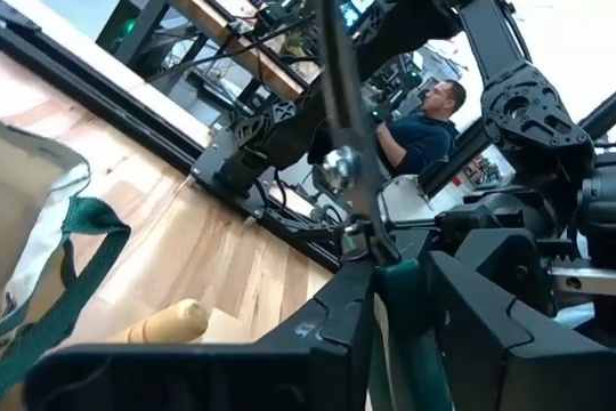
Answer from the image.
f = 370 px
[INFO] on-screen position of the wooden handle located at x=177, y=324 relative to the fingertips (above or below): below
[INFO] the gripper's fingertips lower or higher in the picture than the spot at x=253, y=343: higher
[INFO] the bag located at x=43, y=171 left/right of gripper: left
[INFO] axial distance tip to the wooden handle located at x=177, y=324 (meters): 0.03
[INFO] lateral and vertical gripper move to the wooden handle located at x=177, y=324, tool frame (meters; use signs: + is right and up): (-0.09, -0.04)
